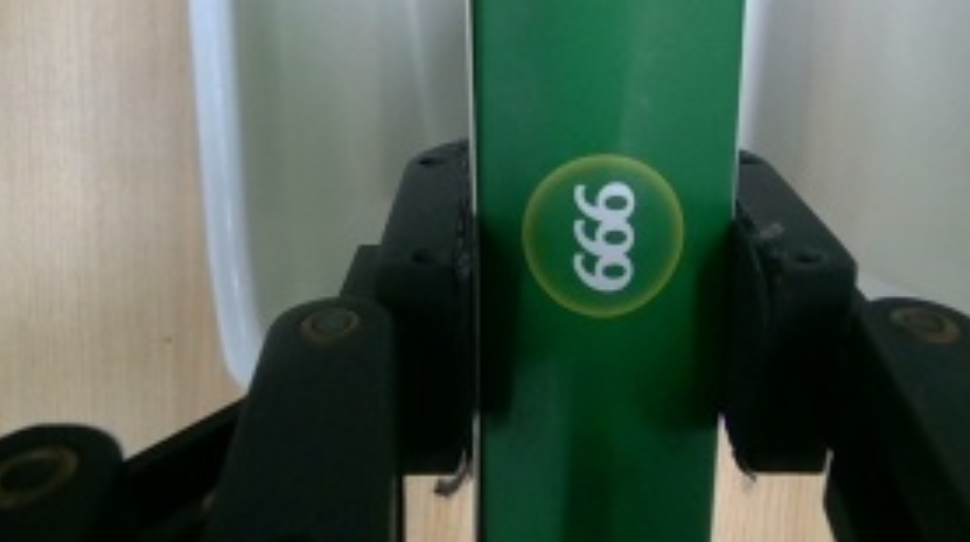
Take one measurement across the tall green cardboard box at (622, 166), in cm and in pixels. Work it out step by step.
Physical size ~ 2.7 cm
Edge pixels: (477, 166), (733, 166)
Size in the image = 733 - 477 = 256 px
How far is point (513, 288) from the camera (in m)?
0.083
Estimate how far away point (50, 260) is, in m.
0.260
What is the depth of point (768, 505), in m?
0.295
